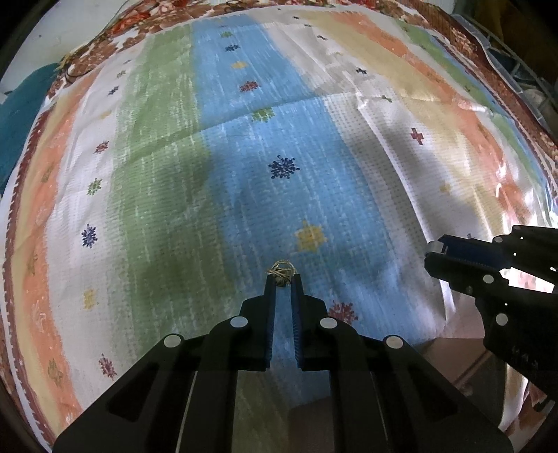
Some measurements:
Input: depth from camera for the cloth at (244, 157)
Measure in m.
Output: 0.164 metres or so.
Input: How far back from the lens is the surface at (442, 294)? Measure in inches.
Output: About 5.3 inches from the camera.
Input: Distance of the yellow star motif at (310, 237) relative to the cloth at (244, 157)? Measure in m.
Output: I'd say 0.083 metres.
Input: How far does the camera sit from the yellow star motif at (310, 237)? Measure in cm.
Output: Roughly 14.7 centimetres from the viewpoint.
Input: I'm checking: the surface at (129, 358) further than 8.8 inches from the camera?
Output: No.
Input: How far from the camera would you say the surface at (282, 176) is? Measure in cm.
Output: I'd estimate 16.0 centimetres.
